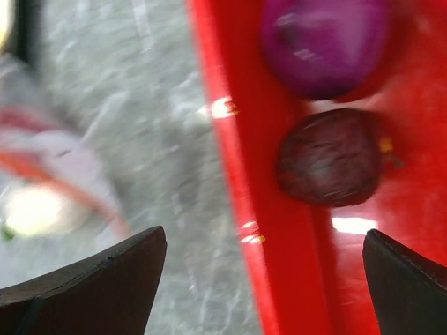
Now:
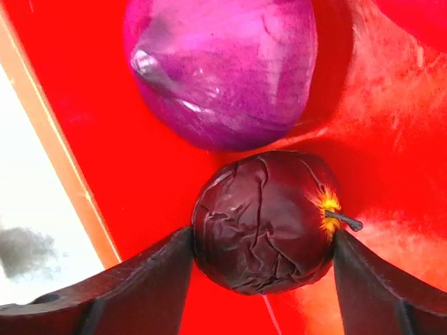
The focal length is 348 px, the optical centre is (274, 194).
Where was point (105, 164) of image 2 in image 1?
[238, 89]
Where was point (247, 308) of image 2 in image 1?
[300, 229]
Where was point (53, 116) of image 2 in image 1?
[218, 50]
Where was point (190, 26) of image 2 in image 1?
[318, 4]
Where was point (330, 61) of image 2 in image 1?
[386, 49]
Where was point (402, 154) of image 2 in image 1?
[430, 116]
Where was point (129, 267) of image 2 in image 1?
on the gripper
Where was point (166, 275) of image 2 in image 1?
on the gripper
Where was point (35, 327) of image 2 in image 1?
on the gripper
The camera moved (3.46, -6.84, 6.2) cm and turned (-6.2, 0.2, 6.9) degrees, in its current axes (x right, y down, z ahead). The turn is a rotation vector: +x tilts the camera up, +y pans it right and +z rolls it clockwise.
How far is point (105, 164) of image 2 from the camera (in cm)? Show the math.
In image 1: (238, 89)
Lens distortion: small
Corrected for the turn = (238, 89) rotated by (6.2, -0.2, -6.9) degrees = (220, 52)
Parallax in x = 220 - 105 = 115 px
Pixels from centre = 220 - 274 = -54 px
Depth = (focal length · move right - pixels from centre · move ahead) / parallax = (348 · 3.46 - (-54) · 6.2) / 115 = (1204.08 - (-334.8)) / 115 = 1538.88 / 115 = 13.4 cm
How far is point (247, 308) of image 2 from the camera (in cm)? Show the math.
In image 1: (300, 229)
Lens distortion: small
Corrected for the turn = (300, 229) rotated by (6.2, -0.2, -6.9) degrees = (300, 188)
Parallax in y = 188 - 308 = -120 px
Pixels from centre = 188 - 194 = -6 px
Depth = (focal length · move down - pixels from centre · move ahead) / parallax = (348 · (-6.84) - (-6) · 6.2) / (-120) = (-2380.32 - (-37.2)) / (-120) = -2343.12 / (-120) = 19.5 cm
